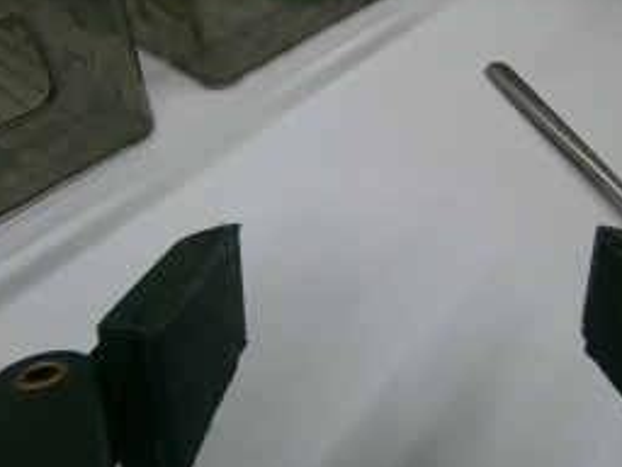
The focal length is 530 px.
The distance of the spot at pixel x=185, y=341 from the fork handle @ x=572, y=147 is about 191 mm.
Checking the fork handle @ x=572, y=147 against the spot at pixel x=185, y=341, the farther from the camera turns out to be the fork handle @ x=572, y=147.
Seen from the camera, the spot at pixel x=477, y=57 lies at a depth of 260 mm.
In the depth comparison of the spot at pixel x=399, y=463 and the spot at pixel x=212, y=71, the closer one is the spot at pixel x=399, y=463.
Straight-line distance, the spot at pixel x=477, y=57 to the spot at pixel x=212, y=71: 131 mm.
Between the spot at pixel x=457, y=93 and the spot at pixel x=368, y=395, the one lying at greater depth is the spot at pixel x=457, y=93.
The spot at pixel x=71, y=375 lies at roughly 67 mm from the camera.
